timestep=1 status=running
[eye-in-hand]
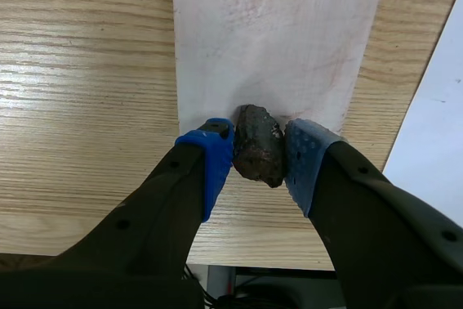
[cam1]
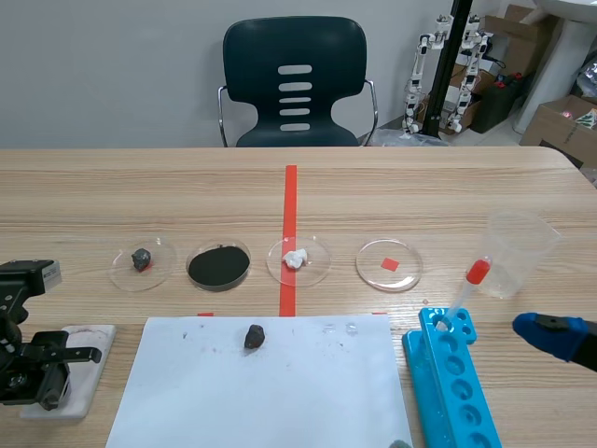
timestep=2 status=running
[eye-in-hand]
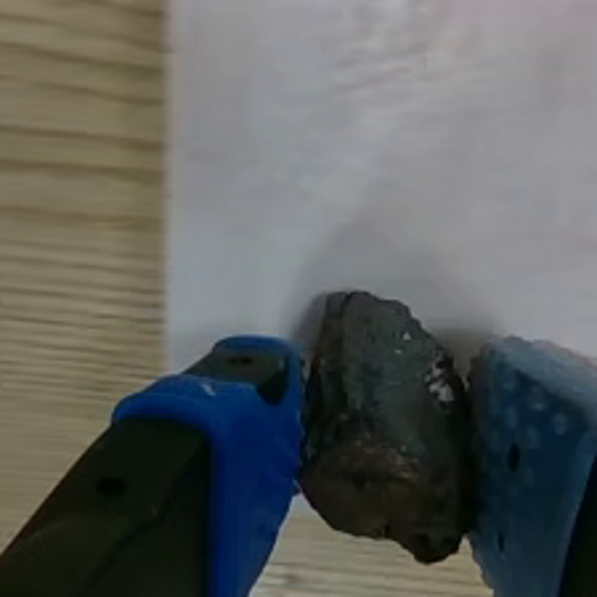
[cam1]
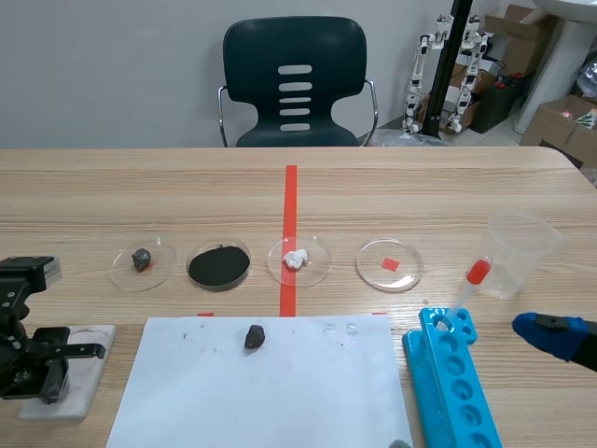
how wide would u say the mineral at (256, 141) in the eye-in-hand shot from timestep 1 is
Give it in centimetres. about 2.0 centimeters
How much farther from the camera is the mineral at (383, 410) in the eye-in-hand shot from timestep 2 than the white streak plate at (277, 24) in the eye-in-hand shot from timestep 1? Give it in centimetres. 2.7 centimeters
